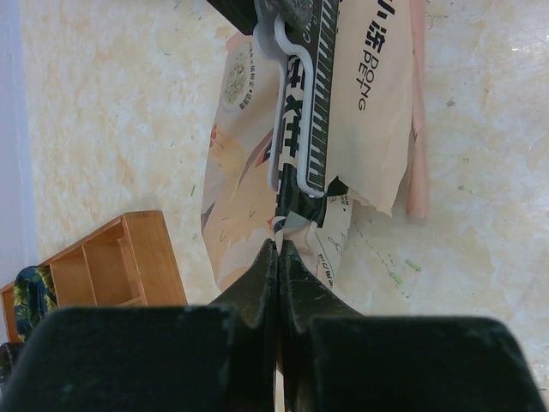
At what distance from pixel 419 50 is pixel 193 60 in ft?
0.744

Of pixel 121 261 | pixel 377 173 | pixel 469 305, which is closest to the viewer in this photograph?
pixel 377 173

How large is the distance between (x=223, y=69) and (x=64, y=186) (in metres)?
0.327

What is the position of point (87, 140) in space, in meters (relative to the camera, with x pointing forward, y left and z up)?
(0.459, 0.265, 0.091)

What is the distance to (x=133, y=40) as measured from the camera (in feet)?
1.313

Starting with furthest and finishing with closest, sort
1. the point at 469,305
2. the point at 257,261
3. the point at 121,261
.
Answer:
the point at 121,261 > the point at 469,305 > the point at 257,261

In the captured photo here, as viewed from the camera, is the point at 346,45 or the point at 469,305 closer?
the point at 346,45

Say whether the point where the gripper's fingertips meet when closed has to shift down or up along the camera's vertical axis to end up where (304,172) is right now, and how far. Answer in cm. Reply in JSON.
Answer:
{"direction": "up", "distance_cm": 3.2}

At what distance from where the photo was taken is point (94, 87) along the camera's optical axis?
1.461 feet

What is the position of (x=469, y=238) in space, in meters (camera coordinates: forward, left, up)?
(0.224, -0.128, -0.021)

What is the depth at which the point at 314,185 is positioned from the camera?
0.138m

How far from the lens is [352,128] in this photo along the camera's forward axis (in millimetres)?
172

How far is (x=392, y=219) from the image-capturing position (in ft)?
0.818

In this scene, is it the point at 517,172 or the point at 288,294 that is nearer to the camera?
the point at 288,294

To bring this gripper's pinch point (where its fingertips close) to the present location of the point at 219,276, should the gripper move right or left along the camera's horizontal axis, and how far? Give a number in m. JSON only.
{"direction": "left", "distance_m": 0.035}

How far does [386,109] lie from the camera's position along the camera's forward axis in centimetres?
18.8

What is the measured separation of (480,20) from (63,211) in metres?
0.551

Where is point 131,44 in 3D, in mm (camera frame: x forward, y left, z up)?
(402, 178, 197)

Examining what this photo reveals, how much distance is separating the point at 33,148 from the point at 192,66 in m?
0.370

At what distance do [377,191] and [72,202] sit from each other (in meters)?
0.458

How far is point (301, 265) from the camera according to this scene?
4.52 inches

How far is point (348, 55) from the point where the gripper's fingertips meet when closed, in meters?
0.101

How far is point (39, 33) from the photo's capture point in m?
0.520

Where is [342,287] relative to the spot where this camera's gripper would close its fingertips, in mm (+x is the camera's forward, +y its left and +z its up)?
(122, -51, -47)

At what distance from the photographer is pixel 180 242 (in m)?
0.367

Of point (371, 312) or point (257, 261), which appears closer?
point (257, 261)

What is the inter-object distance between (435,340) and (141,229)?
1.168ft
